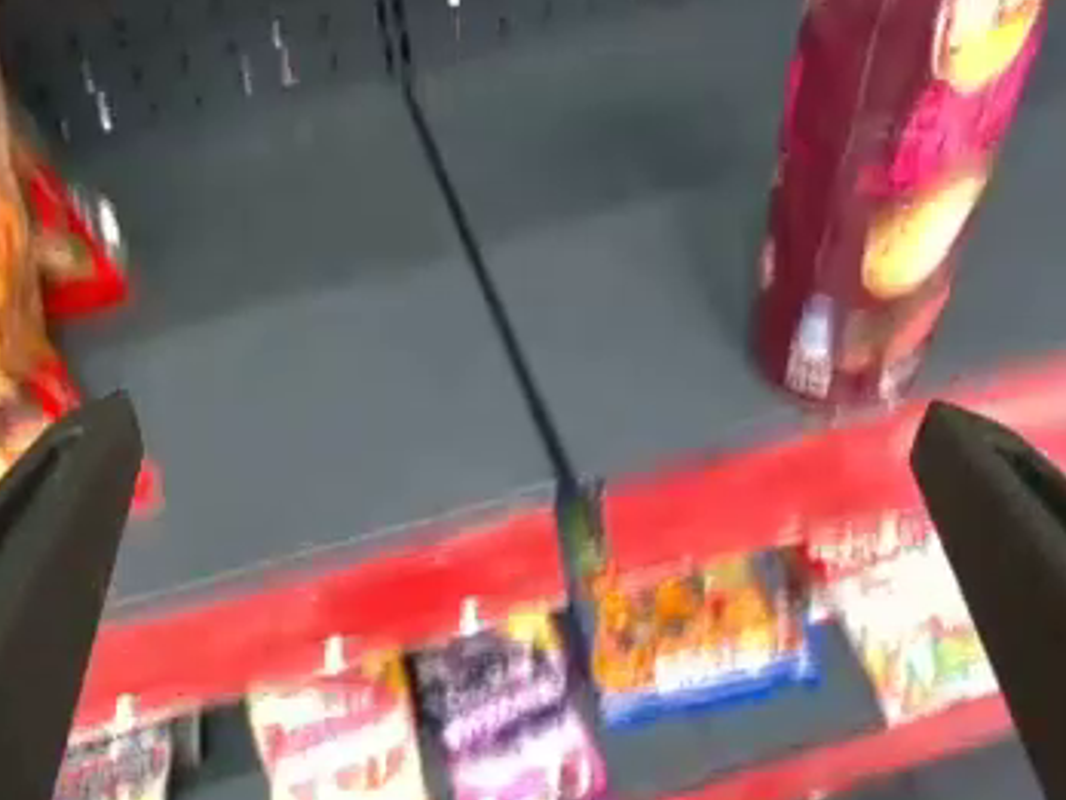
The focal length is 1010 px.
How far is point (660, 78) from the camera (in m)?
0.511
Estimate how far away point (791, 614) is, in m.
0.744
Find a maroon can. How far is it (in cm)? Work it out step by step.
Position in the image: (889, 157)
Endpoints: (780, 132), (995, 166)
Size in the image = sqrt((995 - 780)^2 + (166 - 132)^2) = 218 px
True size ≈ 6.4 cm
Depth = focal length * true size / size in the image = 1010 * 6.4 / 218 = 29.7 cm
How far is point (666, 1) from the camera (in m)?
0.543
